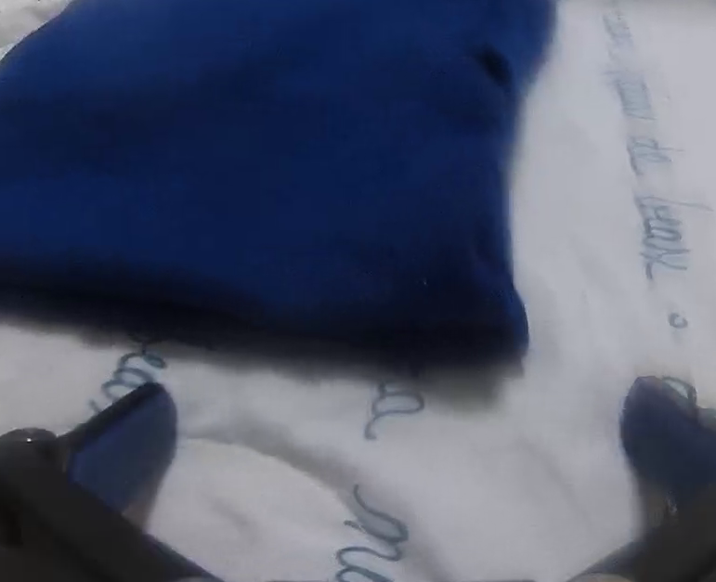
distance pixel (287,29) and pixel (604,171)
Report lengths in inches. Approx. 5in
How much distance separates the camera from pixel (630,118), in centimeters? Approx. 23cm
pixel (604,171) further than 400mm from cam No
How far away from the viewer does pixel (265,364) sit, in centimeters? Approx. 16cm
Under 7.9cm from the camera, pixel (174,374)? No
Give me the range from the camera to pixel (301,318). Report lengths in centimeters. Approx. 15cm
